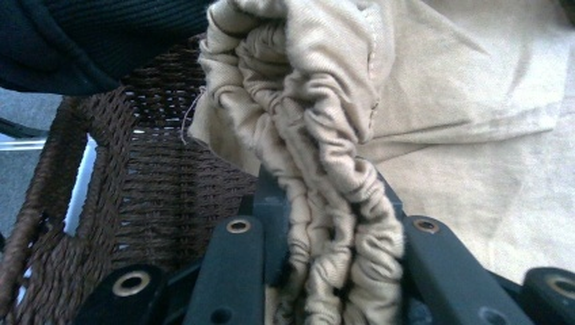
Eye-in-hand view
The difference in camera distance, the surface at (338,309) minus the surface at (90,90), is -3 in.
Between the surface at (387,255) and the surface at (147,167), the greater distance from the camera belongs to the surface at (147,167).
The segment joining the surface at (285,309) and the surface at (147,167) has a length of 11 in.
